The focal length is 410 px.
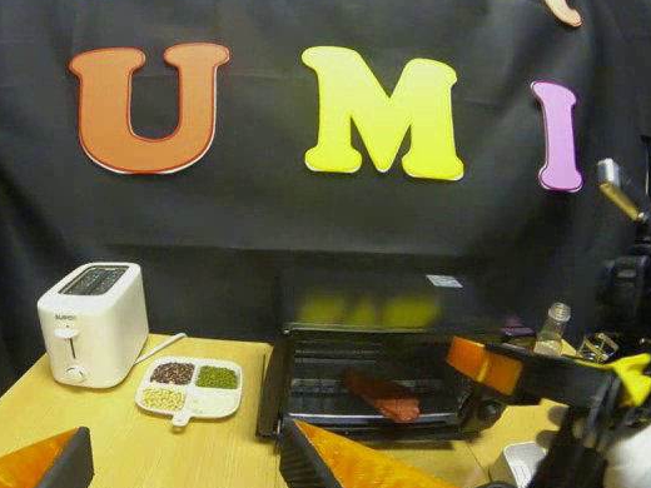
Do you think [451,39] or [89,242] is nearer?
[89,242]

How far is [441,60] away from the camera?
812 millimetres

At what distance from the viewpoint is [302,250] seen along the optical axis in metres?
0.82

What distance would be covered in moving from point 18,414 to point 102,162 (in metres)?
0.56

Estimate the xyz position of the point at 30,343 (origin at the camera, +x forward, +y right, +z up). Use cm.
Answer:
(72.7, -68.1, -27.2)

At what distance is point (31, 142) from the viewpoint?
0.61 metres

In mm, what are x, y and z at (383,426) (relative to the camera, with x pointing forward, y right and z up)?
(497, 97, -274)

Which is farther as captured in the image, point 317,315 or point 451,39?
point 451,39

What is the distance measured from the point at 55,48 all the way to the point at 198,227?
542mm

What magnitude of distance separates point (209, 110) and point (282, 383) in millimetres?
595

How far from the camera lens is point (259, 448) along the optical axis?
1.544 ft

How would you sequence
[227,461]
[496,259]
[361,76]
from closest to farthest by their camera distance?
1. [227,461]
2. [361,76]
3. [496,259]

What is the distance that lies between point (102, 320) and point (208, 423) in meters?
0.23

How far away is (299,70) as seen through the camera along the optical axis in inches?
30.10

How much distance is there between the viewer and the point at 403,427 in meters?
0.50

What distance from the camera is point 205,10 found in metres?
0.69

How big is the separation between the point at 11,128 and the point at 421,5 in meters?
0.96

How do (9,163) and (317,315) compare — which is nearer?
(317,315)

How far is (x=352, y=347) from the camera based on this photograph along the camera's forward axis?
45.0 cm

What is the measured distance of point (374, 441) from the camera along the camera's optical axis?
0.49 meters

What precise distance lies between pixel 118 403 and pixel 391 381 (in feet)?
1.37

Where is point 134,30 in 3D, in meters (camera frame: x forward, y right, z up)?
(0.656, -0.349, 0.519)

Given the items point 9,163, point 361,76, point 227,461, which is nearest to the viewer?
point 227,461
